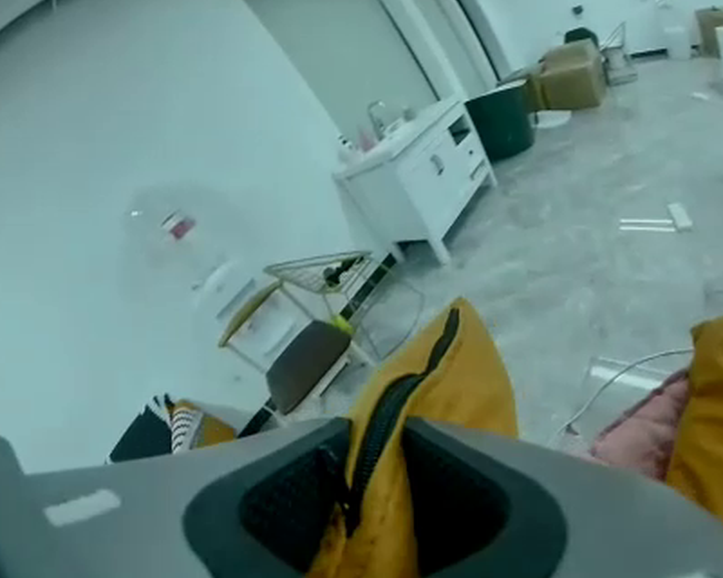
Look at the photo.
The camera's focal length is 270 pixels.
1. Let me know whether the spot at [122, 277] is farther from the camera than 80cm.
Yes.
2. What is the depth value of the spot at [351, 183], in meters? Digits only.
1.691
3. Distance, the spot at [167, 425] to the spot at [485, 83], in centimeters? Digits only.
468.5
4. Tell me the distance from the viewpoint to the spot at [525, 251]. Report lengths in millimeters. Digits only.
1367
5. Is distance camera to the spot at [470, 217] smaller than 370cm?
Yes.
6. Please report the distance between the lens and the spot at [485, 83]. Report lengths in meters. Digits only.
2.909
